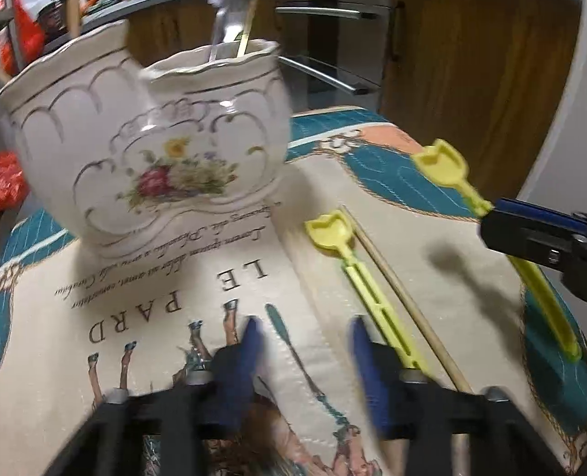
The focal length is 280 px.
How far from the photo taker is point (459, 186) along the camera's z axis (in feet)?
0.383

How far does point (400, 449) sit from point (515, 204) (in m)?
0.118

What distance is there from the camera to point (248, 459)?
0.086 metres

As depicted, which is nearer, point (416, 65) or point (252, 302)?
point (252, 302)

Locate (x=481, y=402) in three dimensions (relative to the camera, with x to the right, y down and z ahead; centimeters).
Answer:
(5.7, 4.9, 6.0)

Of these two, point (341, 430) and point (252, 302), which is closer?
point (341, 430)

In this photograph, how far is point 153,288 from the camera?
0.473 ft

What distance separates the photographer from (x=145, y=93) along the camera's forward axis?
116 mm

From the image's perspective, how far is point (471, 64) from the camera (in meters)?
0.339

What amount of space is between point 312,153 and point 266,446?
8.15 inches

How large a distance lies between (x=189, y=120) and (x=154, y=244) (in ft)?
0.271

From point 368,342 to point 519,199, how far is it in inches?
13.17

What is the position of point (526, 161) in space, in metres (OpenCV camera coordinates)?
(0.364, -0.129, 0.319)

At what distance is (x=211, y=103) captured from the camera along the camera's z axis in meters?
0.123

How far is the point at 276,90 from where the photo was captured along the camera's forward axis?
0.468 ft

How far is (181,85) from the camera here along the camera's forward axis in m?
0.114

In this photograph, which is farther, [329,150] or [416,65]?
[416,65]

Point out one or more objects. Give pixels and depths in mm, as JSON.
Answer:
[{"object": "printed cloth", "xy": [123, 314], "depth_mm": 132}, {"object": "white floral double-pot holder", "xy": [146, 158], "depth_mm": 128}, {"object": "wooden chopstick", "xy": [403, 295], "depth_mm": 136}]
